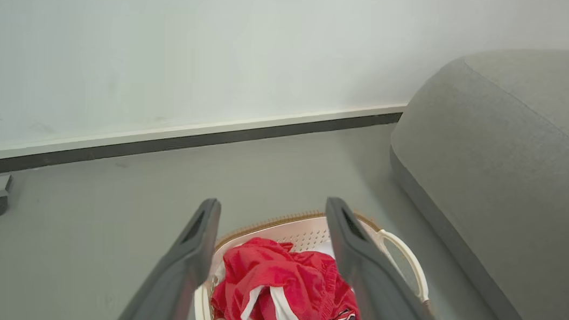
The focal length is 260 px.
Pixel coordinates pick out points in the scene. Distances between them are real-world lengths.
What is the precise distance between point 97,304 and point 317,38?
0.703 meters

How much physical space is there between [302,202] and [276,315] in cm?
38.5

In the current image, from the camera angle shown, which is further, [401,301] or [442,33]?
[442,33]

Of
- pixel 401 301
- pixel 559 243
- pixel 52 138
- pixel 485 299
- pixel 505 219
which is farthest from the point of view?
pixel 52 138

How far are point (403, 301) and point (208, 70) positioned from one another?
0.619 meters

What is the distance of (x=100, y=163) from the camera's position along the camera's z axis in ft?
2.090

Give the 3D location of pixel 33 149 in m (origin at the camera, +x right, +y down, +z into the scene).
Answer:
(-0.582, -0.028, 0.561)

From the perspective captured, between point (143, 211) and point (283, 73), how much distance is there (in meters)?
0.463

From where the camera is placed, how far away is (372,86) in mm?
782

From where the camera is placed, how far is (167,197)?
1.942ft

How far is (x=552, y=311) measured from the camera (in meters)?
0.354

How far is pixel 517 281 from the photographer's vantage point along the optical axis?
0.397m

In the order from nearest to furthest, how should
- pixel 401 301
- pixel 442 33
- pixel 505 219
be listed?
pixel 401 301 < pixel 505 219 < pixel 442 33

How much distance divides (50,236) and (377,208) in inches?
28.50

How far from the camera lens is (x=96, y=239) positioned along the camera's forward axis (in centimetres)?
49.6

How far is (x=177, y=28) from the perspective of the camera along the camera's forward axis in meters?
0.523

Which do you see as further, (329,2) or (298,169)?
(298,169)

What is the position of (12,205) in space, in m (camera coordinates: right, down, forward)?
(-0.606, 0.097, 0.520)

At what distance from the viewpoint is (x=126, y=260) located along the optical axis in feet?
1.558

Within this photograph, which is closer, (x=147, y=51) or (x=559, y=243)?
(x=559, y=243)

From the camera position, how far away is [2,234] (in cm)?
47.0

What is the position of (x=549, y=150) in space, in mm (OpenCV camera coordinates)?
(364, -13, 368)

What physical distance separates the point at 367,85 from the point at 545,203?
50.7cm
